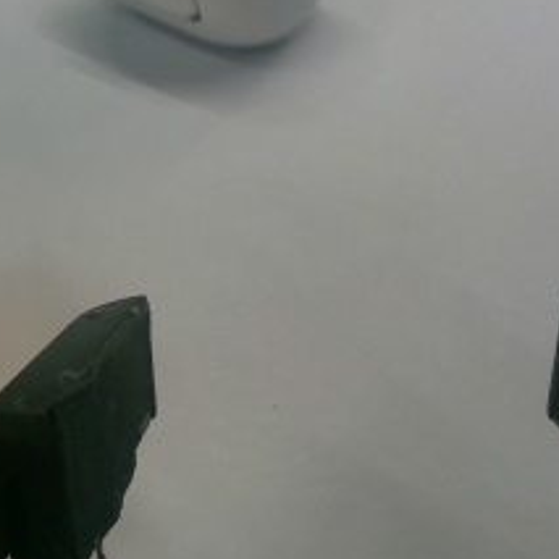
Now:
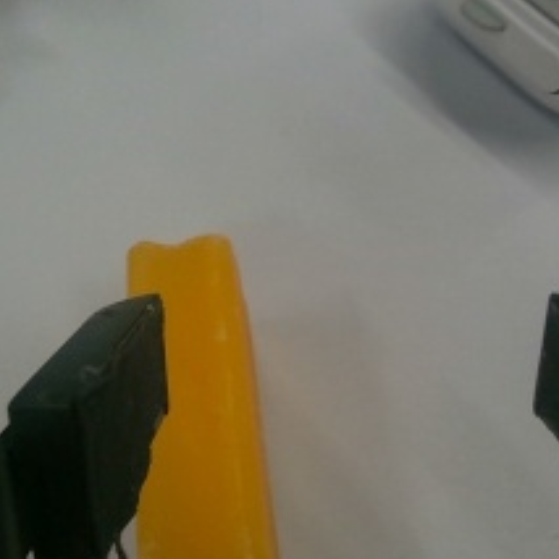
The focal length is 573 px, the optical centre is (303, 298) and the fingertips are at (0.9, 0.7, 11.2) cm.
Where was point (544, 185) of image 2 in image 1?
[227, 111]
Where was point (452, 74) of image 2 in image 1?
[130, 44]
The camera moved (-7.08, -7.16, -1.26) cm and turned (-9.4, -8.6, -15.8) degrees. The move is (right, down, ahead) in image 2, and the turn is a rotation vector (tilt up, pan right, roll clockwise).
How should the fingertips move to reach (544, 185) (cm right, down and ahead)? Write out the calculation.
Match in image 1: (227, 111)
Lens distortion: small
Corrected for the turn = (227, 111) rotated by (9.4, 8.6, 15.8) degrees = (381, -1)
Shift in y = -1 - 185 = -186 px
Pixels from centre = -1 - 298 = -299 px
Depth = (focal length * move down - pixels from centre * move ahead) / shift = (573 * (-7.16) - (-299) * (-1.26)) / (-186) = (-4102.68 - 376.74) / (-186) = -4479.42 / (-186) = 24.1 cm
Right of the camera = (x - centre x) * depth / focal length = (544 - 303) * 24.1 / 573 = 10.1 cm
Down from the camera = (y - centre y) * depth / focal length = (185 - 298) * 24.1 / 573 = -4.8 cm
From the fingertips = (right, down, depth) - fingertips = (10.1, -4.8, 24.1) - (0.9, 0.7, 11.2) = (9.2, -5.5, 12.9) cm
Would closing now pinch that exact spot? no
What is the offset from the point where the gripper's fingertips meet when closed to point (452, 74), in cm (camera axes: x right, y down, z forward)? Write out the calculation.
Match in image 1: (130, 44)
Lens distortion: small
Corrected for the turn = (130, 44) rotated by (9.4, 8.6, 15.8) degrees = (301, -99)
Shift in y = -99 - 74 = -173 px
Pixels from centre = -99 - 298 = -397 px
Depth = (focal length * move down - pixels from centre * move ahead) / shift = (573 * (-7.16) - (-397) * (-1.26)) / (-173) = (-4102.68 - 500.22) / (-173) = -4602.9 / (-173) = 26.6 cm
Right of the camera = (x - centre x) * depth / focal length = (452 - 303) * 26.6 / 573 = 6.9 cm
Down from the camera = (y - centre y) * depth / focal length = (74 - 298) * 26.6 / 573 = -10.4 cm
From the fingertips = (right, down, depth) - fingertips = (6.9, -10.4, 26.6) - (0.9, 0.7, 11.2) = (6.0, -11.1, 15.4) cm
Would closing now pinch that exact spot? no
